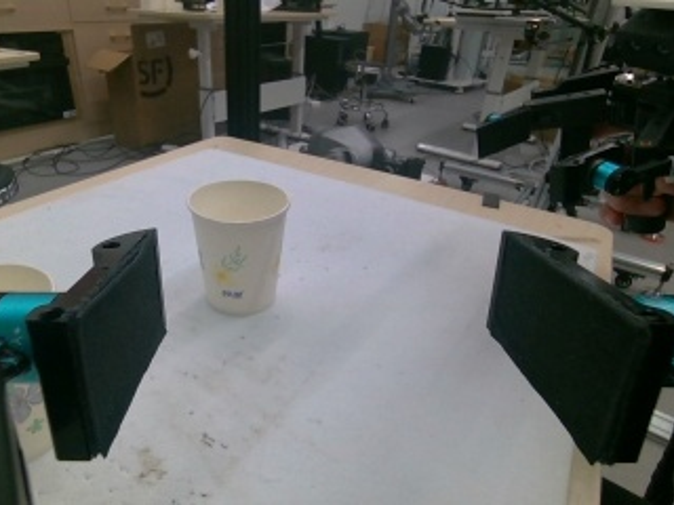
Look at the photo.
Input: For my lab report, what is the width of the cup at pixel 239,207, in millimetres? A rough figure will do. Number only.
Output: 56
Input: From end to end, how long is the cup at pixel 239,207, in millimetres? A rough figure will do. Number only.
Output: 100
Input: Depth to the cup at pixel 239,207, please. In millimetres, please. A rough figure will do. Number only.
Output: 347
